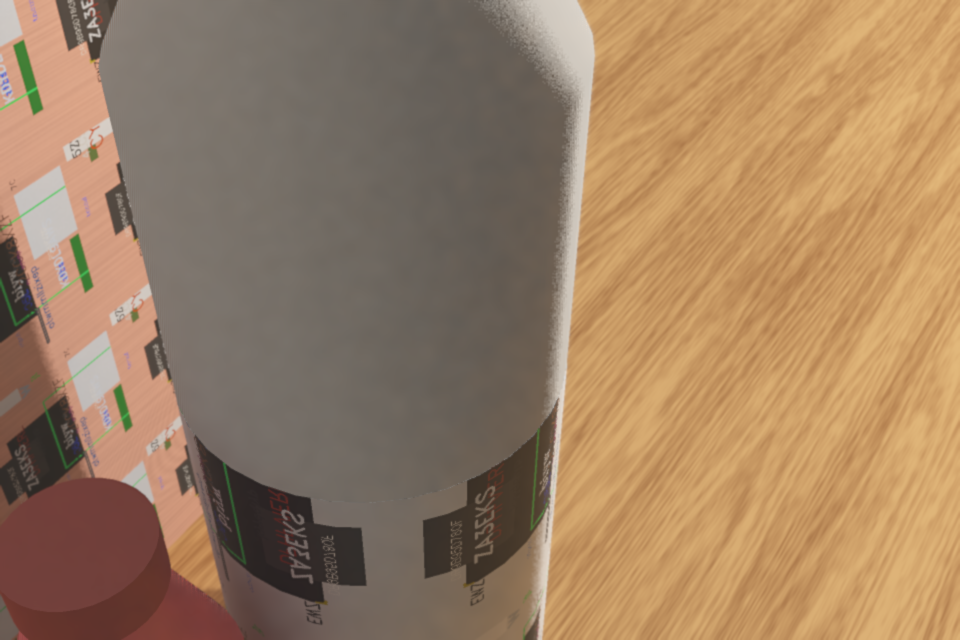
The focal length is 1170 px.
[request] Of the two, the surface at [211, 567] and the surface at [405, 484], which one is farther back?
[reply] The surface at [211, 567].
[request] Nearer to camera: the surface at [530, 619], or the surface at [166, 31]?
[reply] The surface at [166, 31].
[request] How far does the surface at [504, 577] sit from the surface at [405, 484]?
[reply] Approximately 53 millimeters.
[request] How far from the surface at [166, 31] is the surface at [530, 619]?
[reply] Approximately 181 millimeters.
[request] How far does the surface at [70, 460] lie from the point of view of this shot?
[reply] Approximately 344 millimeters.
